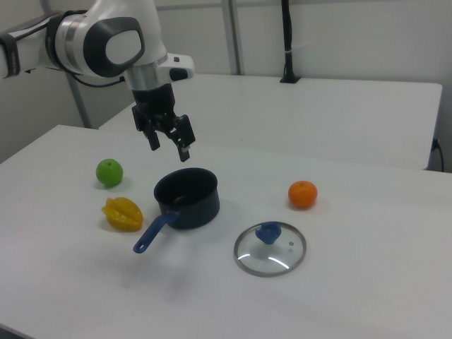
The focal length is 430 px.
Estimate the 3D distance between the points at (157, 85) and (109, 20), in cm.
14.9
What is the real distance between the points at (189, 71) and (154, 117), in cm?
13.0
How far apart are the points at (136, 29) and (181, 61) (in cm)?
11.5
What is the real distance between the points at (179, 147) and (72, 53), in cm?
27.6
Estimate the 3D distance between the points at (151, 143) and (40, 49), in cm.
29.8
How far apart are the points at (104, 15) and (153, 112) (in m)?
0.20
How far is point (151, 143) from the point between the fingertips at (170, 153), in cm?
4.8
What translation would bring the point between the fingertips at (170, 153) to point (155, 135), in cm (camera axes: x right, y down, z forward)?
-3.4, -3.9, 1.2
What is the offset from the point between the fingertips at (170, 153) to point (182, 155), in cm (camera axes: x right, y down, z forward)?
3.0, 0.4, -4.3
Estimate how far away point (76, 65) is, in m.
0.68
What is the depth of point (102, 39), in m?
0.65
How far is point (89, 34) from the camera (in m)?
0.65
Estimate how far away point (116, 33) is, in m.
0.66
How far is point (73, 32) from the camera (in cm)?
66.3
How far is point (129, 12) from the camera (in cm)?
69.3
